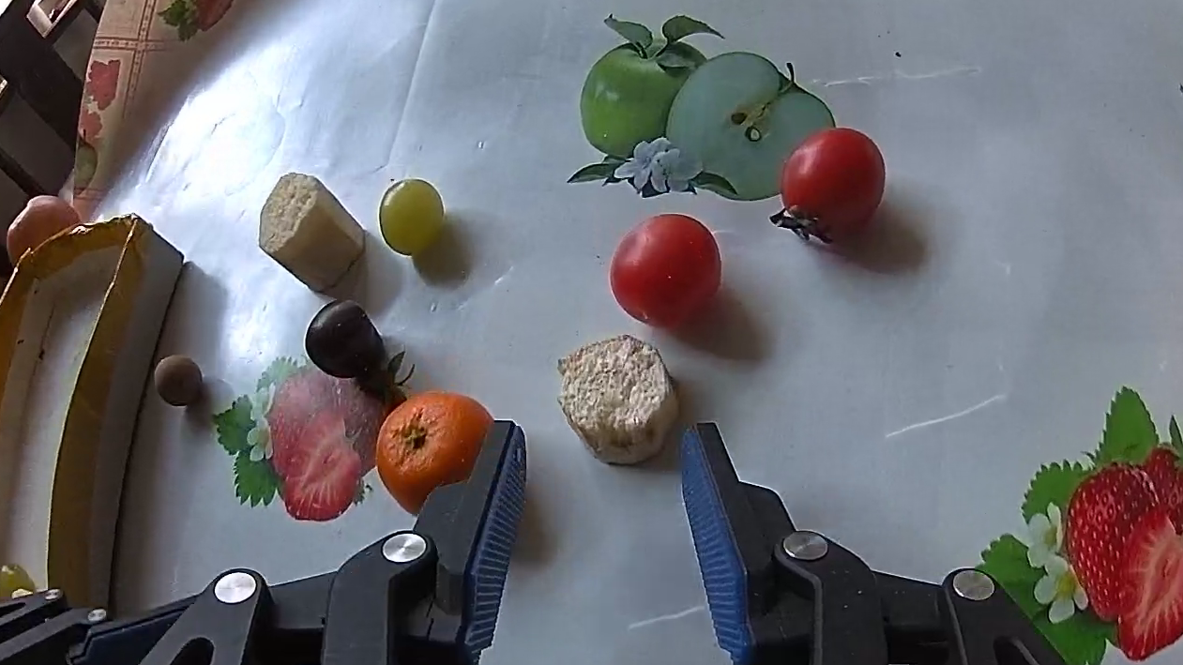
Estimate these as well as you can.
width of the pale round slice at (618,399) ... 2.7 centimeters
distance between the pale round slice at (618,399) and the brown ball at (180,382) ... 18.0 centimeters
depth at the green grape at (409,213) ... 18.8 centimeters
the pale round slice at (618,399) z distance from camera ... 14.2 centimeters
